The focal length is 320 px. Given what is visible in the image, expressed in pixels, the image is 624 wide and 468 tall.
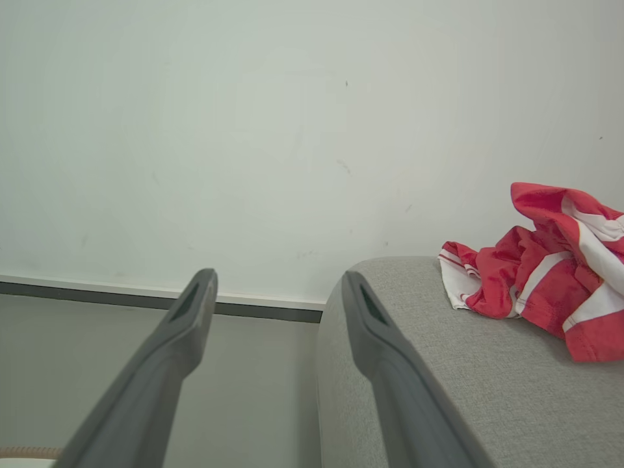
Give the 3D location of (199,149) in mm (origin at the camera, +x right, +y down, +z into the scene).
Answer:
(-248, -186, 695)

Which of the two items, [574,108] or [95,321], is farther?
[95,321]

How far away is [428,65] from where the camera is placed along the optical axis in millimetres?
649

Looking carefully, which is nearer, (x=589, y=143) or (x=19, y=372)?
(x=19, y=372)

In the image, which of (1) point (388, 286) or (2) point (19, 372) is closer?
(1) point (388, 286)

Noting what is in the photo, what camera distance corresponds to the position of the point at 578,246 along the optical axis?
0.303 meters

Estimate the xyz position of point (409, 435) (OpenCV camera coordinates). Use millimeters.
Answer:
(19, 39, 59)

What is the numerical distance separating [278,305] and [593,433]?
68.2 cm

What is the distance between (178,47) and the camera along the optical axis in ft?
2.028

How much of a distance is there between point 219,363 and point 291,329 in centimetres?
22.1

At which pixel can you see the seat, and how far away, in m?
[485,390], 0.282 m

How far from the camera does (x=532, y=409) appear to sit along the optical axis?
0.859 feet

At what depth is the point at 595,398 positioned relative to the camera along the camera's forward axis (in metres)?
0.268

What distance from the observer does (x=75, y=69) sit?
0.621 metres

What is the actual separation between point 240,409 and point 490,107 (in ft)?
2.601

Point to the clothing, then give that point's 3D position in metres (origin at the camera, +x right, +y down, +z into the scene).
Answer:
(570, 273), at (0.254, 0.040, 0.323)

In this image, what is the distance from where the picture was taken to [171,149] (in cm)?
69.1

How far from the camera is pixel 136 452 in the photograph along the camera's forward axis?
0.049 meters

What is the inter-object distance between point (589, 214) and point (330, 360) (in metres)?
0.333
